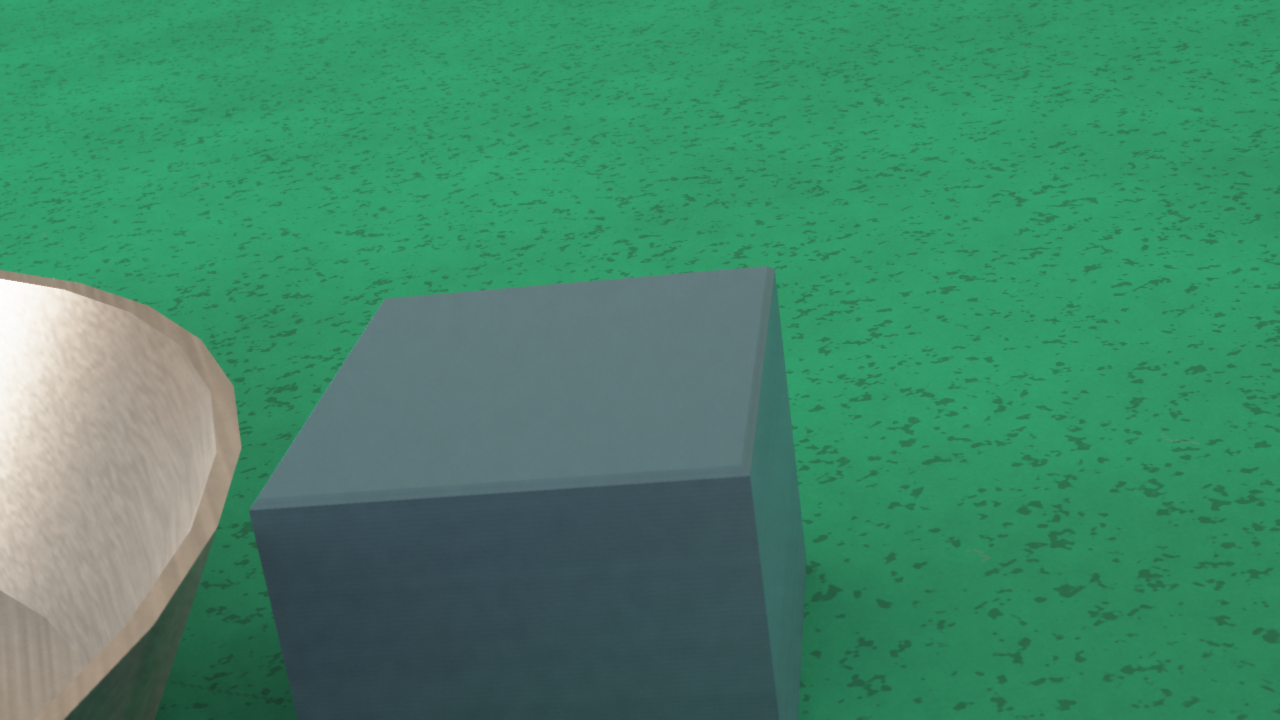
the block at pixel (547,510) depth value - 203 mm
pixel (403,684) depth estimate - 214 mm
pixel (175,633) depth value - 205 mm
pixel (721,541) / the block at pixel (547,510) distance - 19 mm
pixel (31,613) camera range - 282 mm
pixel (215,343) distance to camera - 394 mm
